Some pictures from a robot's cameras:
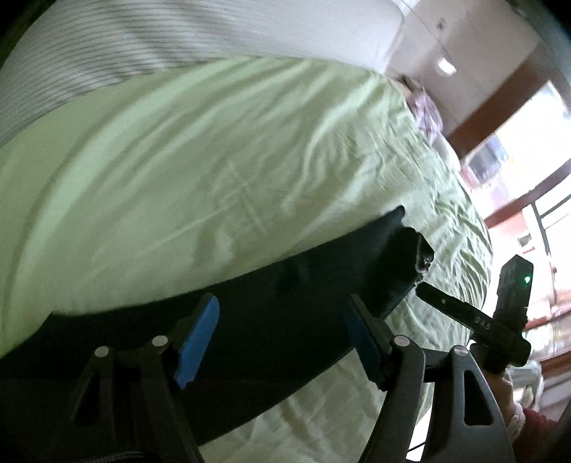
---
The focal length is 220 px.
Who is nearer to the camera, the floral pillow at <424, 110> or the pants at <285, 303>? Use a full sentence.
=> Of the two, the floral pillow at <424, 110> and the pants at <285, 303>, the one nearest the camera is the pants.
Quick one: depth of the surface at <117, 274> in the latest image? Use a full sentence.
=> The range from the camera to the surface at <117, 274> in the latest image is 16.7 centimetres.
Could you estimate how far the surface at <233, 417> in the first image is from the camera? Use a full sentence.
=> The depth at the surface at <233, 417> in the first image is 15.6 centimetres.
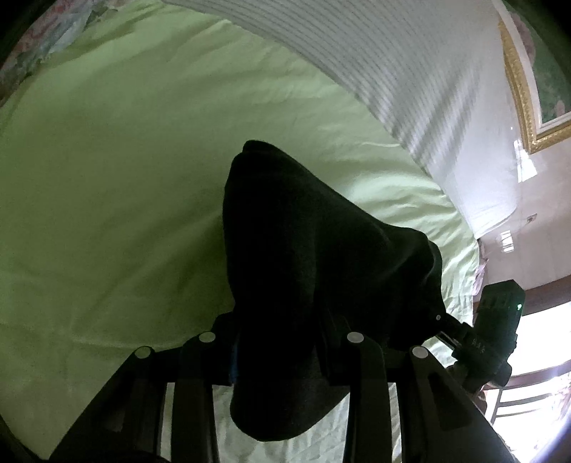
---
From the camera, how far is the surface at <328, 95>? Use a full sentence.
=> The surface at <328, 95> lies at roughly 24.6 centimetres from the camera.
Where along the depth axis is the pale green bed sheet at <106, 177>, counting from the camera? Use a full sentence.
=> The pale green bed sheet at <106, 177> appears at a camera distance of 11.4 centimetres.
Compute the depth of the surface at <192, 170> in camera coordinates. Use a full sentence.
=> The distance from the camera to the surface at <192, 170> is 15.2 centimetres.
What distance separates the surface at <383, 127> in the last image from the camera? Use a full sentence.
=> The photo places the surface at <383, 127> in the last image at a depth of 32.4 centimetres.
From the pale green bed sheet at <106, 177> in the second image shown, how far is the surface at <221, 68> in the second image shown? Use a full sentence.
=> The straight-line distance between the pale green bed sheet at <106, 177> in the second image shown and the surface at <221, 68> in the second image shown is 15.8 centimetres.
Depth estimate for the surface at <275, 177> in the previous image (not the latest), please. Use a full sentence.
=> The surface at <275, 177> in the previous image (not the latest) is at a depth of 26.2 centimetres.
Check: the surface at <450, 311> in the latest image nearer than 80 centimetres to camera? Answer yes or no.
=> Yes.
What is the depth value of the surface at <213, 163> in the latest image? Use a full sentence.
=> The estimated depth of the surface at <213, 163> in the latest image from the camera is 16.3 centimetres.
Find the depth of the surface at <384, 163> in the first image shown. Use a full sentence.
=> The surface at <384, 163> in the first image shown lies at roughly 35.5 centimetres from the camera.
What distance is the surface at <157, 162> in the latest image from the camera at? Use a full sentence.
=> The surface at <157, 162> in the latest image appears at a camera distance of 13.7 centimetres.
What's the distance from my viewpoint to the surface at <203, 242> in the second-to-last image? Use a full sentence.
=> From where the picture was taken, the surface at <203, 242> in the second-to-last image is about 21.3 centimetres away.
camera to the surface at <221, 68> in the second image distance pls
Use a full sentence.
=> The range from the camera to the surface at <221, 68> in the second image is 16.9 centimetres.
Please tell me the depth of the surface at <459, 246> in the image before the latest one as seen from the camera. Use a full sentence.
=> The depth of the surface at <459, 246> in the image before the latest one is 37.2 centimetres.
